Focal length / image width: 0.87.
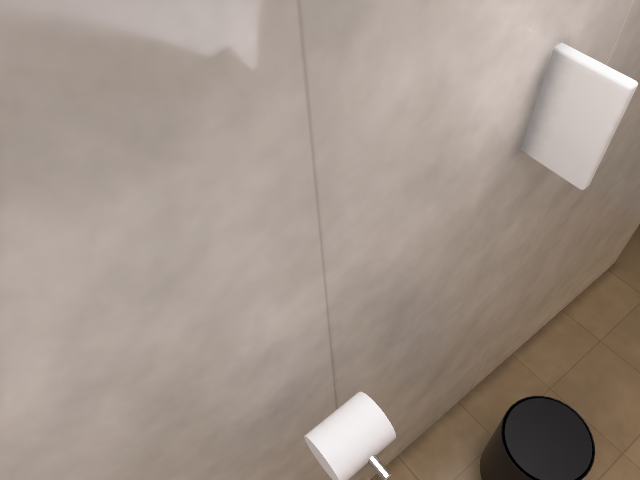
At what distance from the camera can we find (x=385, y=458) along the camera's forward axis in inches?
72.69

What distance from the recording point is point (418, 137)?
69.0cm

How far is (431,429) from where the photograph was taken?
1997mm

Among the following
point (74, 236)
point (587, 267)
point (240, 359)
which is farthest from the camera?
point (587, 267)

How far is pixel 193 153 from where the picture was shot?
0.471 meters

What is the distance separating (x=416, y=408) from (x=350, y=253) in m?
1.051

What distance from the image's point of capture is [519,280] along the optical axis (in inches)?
58.56

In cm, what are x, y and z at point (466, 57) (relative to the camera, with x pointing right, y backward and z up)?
(17.0, -64.7, 21.1)

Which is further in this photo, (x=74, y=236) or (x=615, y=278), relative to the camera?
(x=615, y=278)

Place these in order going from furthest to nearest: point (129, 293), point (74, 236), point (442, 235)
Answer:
point (442, 235)
point (129, 293)
point (74, 236)

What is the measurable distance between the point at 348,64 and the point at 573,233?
1.233 meters

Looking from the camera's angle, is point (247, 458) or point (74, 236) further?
point (247, 458)

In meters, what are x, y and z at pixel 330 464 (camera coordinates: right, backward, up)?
(0.015, -0.803, -0.323)

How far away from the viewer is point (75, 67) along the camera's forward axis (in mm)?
361

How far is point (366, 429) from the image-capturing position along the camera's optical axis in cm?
82.8

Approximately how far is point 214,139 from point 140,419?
0.396m

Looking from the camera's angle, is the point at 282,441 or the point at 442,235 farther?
the point at 282,441

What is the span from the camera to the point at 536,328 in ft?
7.038

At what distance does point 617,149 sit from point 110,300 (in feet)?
3.970

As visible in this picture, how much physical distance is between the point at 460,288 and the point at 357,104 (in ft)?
2.357

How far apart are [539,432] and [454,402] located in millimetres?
428

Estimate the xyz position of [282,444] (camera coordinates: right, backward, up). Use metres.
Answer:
(-0.073, -1.090, -0.400)

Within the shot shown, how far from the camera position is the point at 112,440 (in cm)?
67.7
